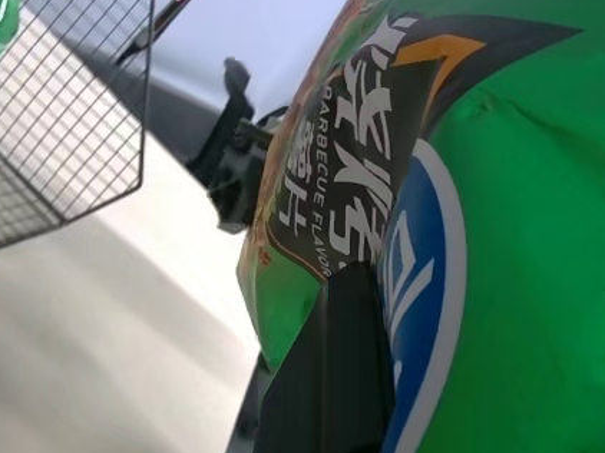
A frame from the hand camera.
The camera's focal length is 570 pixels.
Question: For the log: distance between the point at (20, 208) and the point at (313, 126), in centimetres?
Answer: 37.4cm.

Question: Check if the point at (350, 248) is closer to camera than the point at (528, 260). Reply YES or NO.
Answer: NO.

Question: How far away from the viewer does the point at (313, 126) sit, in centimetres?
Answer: 13.1cm.

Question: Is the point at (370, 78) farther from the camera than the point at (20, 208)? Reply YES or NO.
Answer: NO.

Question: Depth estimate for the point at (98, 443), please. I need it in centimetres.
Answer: 32.6cm.

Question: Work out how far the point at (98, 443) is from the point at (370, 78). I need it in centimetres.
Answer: 29.6cm.

